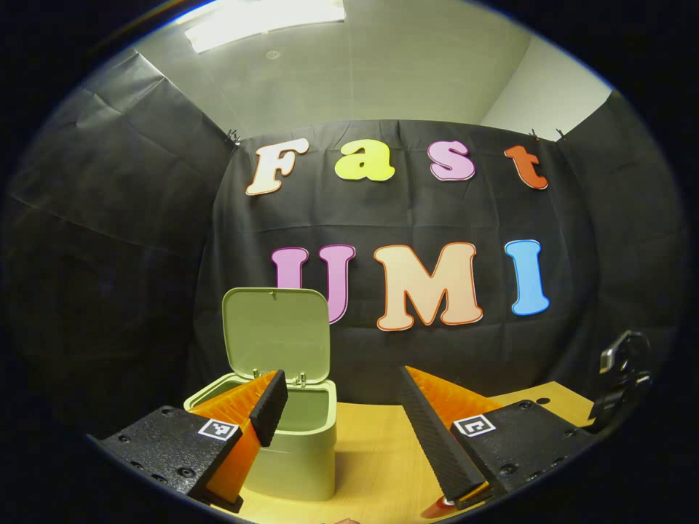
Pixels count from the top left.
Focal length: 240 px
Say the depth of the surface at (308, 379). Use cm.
Estimated at 35.8 centimetres.
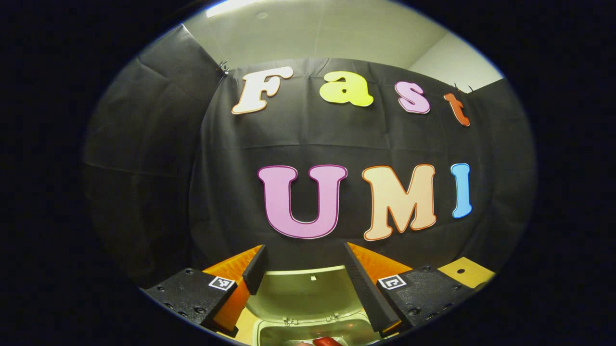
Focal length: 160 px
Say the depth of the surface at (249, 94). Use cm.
Estimated at 57.4 centimetres.
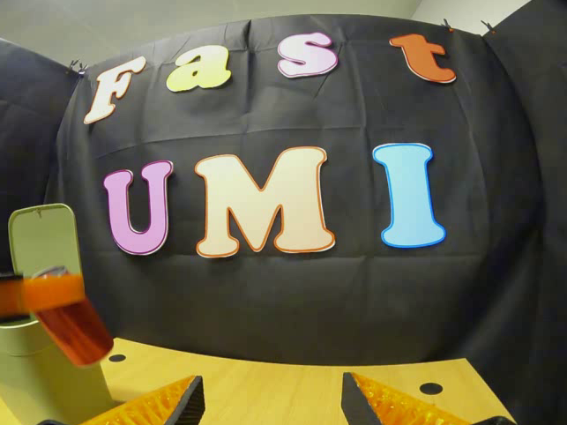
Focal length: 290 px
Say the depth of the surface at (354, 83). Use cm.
Estimated at 73.1 centimetres.
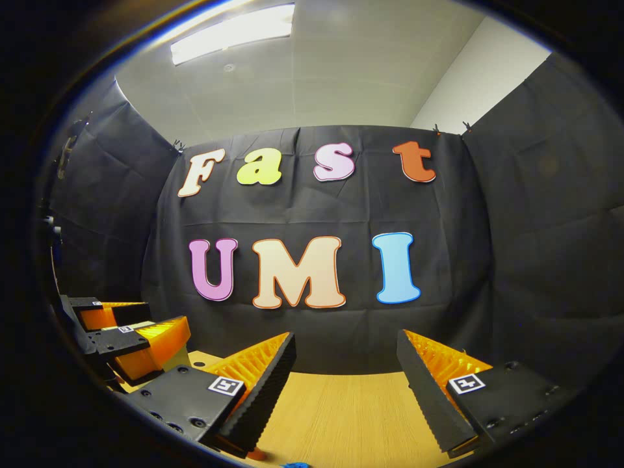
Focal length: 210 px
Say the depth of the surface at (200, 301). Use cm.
Estimated at 80.3 centimetres.
